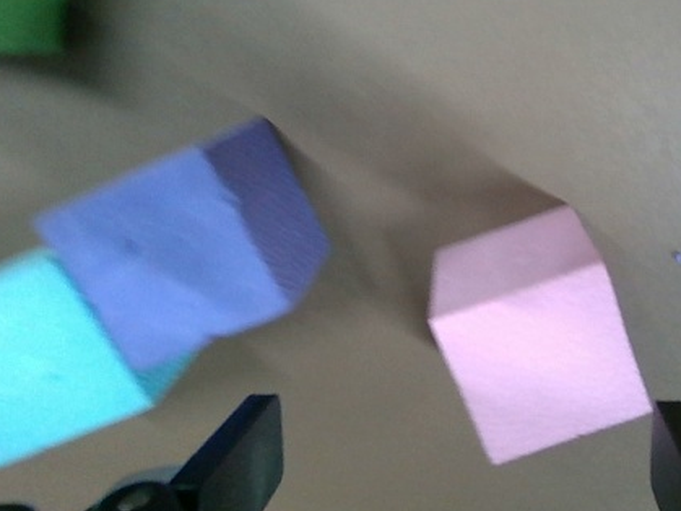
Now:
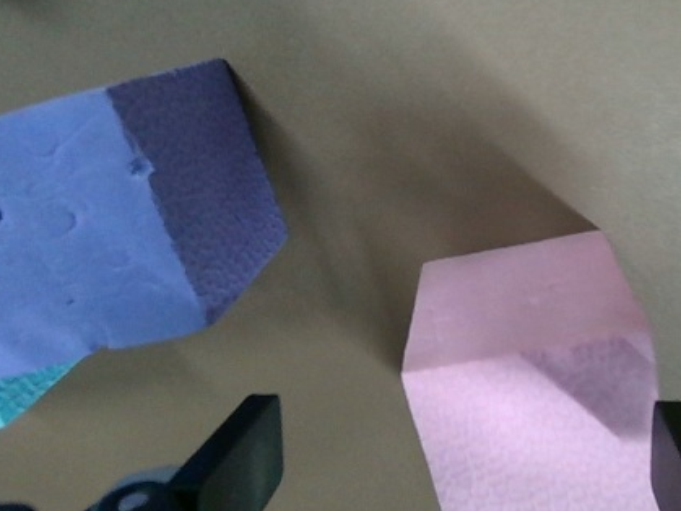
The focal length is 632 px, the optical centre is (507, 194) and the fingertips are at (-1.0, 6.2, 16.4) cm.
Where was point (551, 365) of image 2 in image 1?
[540, 302]
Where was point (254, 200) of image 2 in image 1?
[303, 220]
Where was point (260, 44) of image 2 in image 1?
[290, 102]
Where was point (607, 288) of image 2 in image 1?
[576, 246]
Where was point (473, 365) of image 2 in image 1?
[483, 309]
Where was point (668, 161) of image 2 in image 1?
[613, 144]
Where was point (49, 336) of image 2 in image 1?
[175, 331]
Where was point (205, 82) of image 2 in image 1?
[255, 135]
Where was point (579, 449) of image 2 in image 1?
[569, 362]
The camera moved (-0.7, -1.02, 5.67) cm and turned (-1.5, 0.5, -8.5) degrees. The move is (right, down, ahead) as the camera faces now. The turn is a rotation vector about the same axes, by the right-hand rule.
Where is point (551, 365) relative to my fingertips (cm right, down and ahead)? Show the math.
Same point in image 1: (540, 302)
Lens distortion: small
Without the rotation = (540, 302) rotated by (1.5, -0.5, 8.5) degrees = (519, 288)
Parallax in y = 288 - 365 = -77 px
Pixels from centre = 288 - 194 = 94 px
Depth = (focal length × move down - pixels from centre × move ahead) / parallax = (632 × (-1.02) - 94 × 5.67) / (-77) = (-644.64 - 532.98) / (-77) = -1177.62 / (-77) = 15.3 cm
Right of the camera = (x - centre x) × depth / focal length = (551 - 507) × 15.3 / 632 = 1.1 cm
Down from the camera = (y - centre y) × depth / focal length = (365 - 194) × 15.3 / 632 = 4.1 cm
Offset = (right, down, depth) - fingertips = (1.1, 4.1, 15.3) - (-1.0, 6.2, 16.4) = (2.1, -2.1, -1.1) cm
Between the fingers? no
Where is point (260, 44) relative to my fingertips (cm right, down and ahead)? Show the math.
Same point in image 1: (290, 102)
Lens distortion: small
Without the rotation = (290, 102) rotated by (1.5, -0.5, 8.5) degrees = (300, 53)
Parallax in x = 300 - 260 = 40 px
Pixels from centre = 300 - 507 = -207 px
Depth = (focal length × move right - pixels from centre × move ahead) / parallax = (632 × (-0.7) - (-207) × 5.67) / 40 = (-442.4 - (-1173.69)) / 40 = 731.29 / 40 = 18.3 cm
Right of the camera = (x - centre x) × depth / focal length = (260 - 507) × 18.3 / 632 = -7.2 cm
Down from the camera = (y - centre y) × depth / focal length = (44 - 194) × 18.3 / 632 = -4.3 cm
Offset = (right, down, depth) - fingertips = (-7.2, -4.3, 18.3) - (-1.0, 6.2, 16.4) = (-6.2, -10.5, 1.9) cm
Between the fingers? no
